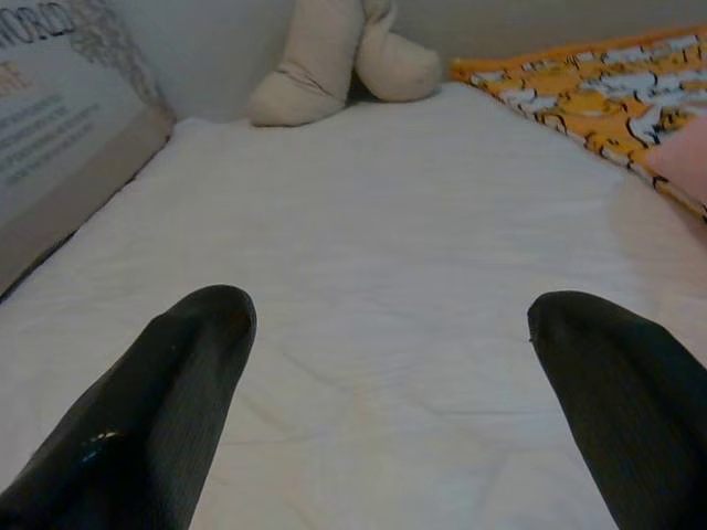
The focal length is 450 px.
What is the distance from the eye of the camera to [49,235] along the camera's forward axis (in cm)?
62.8

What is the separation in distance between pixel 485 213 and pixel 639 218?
167 millimetres

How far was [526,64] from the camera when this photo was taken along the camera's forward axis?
1.168 metres

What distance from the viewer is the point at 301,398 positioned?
0.349 meters

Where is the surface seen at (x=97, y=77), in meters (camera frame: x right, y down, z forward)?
(-0.509, -0.360, 0.878)

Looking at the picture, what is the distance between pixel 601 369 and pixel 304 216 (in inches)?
22.24

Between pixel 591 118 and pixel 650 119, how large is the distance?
85mm

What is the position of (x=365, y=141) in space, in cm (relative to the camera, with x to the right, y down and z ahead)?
(1.2, -22.7, 85.5)

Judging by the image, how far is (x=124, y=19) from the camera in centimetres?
107.5

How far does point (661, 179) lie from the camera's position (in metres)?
0.541

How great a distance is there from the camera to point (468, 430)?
0.307 metres

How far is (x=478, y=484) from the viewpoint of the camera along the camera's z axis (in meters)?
0.276

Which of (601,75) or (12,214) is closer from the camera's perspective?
(12,214)

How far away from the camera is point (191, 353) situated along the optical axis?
0.071 metres

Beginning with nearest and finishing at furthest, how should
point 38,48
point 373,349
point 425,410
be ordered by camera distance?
point 425,410 → point 373,349 → point 38,48

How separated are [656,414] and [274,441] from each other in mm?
293

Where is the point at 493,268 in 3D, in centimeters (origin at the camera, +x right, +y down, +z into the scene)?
(13.7, 0.7, 46.1)

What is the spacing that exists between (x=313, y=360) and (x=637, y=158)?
0.515 m

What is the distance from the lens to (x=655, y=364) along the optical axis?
66 millimetres

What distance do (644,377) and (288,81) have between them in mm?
1070

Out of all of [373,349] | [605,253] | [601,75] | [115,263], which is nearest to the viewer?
[373,349]

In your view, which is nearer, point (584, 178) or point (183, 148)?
point (584, 178)

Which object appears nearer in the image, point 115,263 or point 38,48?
point 115,263
